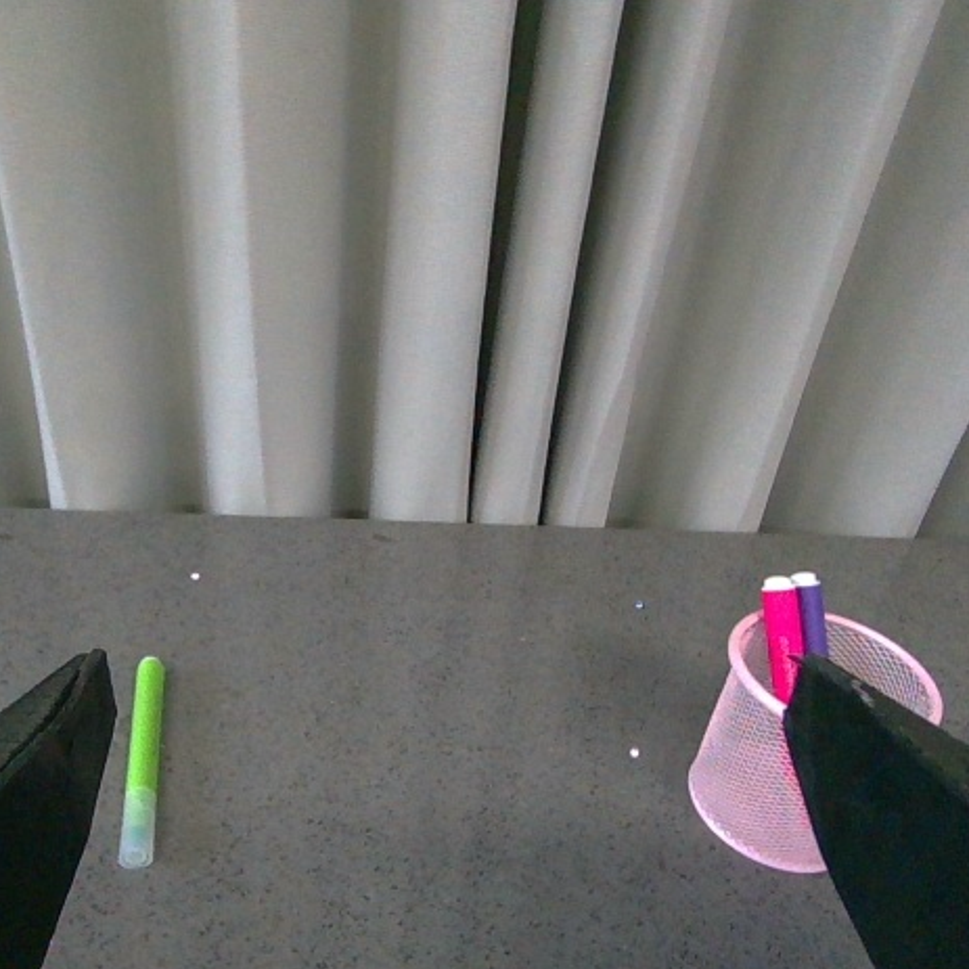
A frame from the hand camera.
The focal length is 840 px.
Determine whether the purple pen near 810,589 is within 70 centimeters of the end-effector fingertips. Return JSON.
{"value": true}

